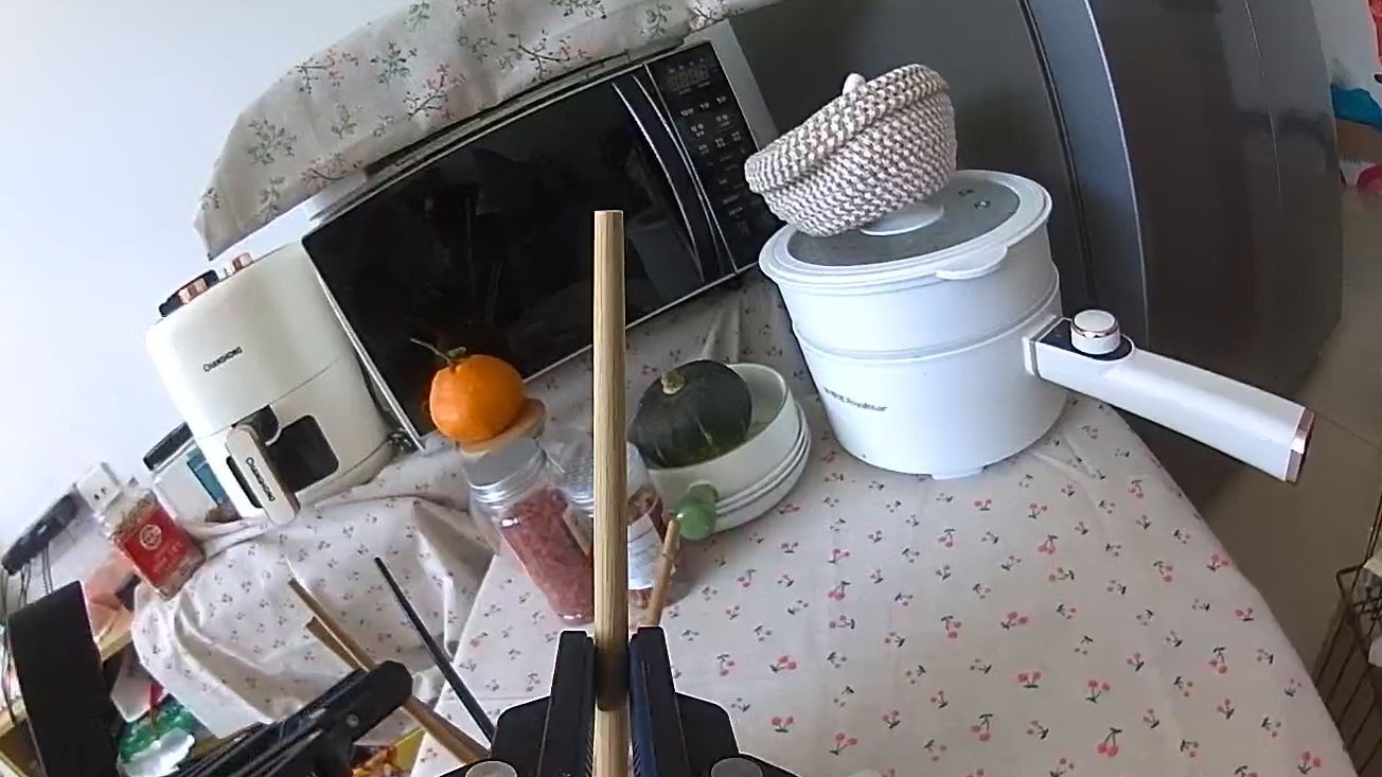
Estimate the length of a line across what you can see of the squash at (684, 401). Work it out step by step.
Real size ≈ 7.9 cm
Opposite edges: (672, 368), (707, 459)
Apparent size = √((707 - 672)² + (459 - 368)²) = 97 px
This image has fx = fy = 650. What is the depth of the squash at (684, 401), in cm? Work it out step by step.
Depth = focal length · real size / apparent size = 650 · 7.9 / 97 = 52.9 cm
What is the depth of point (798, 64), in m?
0.687
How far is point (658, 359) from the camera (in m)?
0.703
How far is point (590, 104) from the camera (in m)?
0.534
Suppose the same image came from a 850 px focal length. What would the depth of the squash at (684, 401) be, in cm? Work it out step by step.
Depth = focal length · real size / apparent size = 850 · 7.9 / 97 = 69.2 cm
